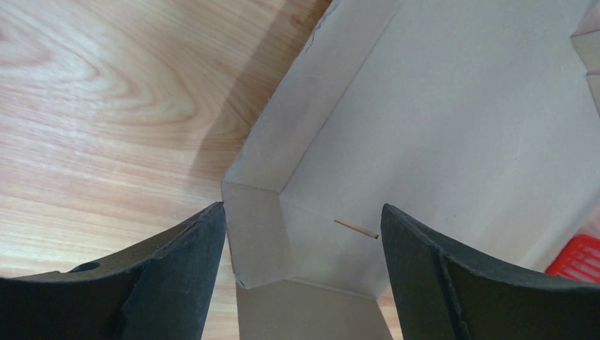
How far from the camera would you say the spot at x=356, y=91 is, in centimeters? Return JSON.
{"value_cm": 21.3}
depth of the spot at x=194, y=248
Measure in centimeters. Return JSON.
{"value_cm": 10.5}
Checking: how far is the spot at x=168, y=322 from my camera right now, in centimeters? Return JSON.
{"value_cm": 8.6}
